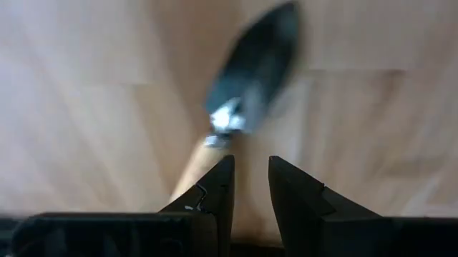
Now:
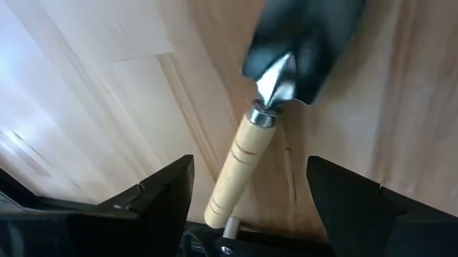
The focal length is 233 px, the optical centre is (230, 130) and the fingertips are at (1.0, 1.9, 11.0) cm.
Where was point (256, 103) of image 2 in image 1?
[210, 131]
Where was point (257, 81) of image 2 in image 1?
[212, 114]
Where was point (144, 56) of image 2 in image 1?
[119, 84]
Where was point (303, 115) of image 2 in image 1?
[245, 142]
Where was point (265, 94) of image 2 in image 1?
[218, 124]
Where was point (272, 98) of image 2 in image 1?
[226, 127]
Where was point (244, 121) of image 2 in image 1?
[202, 143]
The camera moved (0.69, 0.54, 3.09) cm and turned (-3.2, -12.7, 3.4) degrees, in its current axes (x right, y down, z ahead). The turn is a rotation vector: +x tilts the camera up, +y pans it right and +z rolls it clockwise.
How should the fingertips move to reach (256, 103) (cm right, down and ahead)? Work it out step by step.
Match in image 1: (210, 131)
Lens distortion: small
Without the rotation = (210, 131) rotated by (3.2, 12.7, -3.4) degrees = (262, 118)
Disparity in y = 118 - 103 = 15 px
Pixels from centre = 118 - 130 = -12 px
Depth = (focal length * move down - pixels from centre * move ahead) / disparity = (233 * 0.54 - (-12) * 3.09) / 15 = (125.82 - (-37.08)) / 15 = 162.9 / 15 = 10.9 cm
Right of the camera = (x - centre x) * depth / focal length = (256 - 230) * 10.9 / 233 = 1.2 cm
Down from the camera = (y - centre y) * depth / focal length = (103 - 130) * 10.9 / 233 = -1.3 cm
From the fingertips = (right, down, depth) - fingertips = (1.2, -1.3, 10.9) - (1.0, 1.9, 11.0) = (0.2, -3.2, -0.1) cm
Between the fingers? no
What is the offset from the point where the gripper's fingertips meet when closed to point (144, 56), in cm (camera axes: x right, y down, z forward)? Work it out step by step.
Match in image 1: (119, 84)
Lens distortion: small
Without the rotation = (119, 84) rotated by (3.2, 12.7, -3.4) degrees = (174, 79)
Disparity in x = 174 - 144 = 30 px
Pixels from centre = 174 - 230 = -56 px
Depth = (focal length * move right - pixels from centre * move ahead) / disparity = (233 * 0.69 - (-56) * 3.09) / 30 = (160.77 - (-173.04)) / 30 = 333.81 / 30 = 11.1 cm
Right of the camera = (x - centre x) * depth / focal length = (144 - 230) * 11.1 / 233 = -4.1 cm
Down from the camera = (y - centre y) * depth / focal length = (56 - 130) * 11.1 / 233 = -3.5 cm
From the fingertips = (right, down, depth) - fingertips = (-4.1, -3.5, 11.1) - (1.0, 1.9, 11.0) = (-5.1, -5.4, 0.1) cm
Between the fingers? no
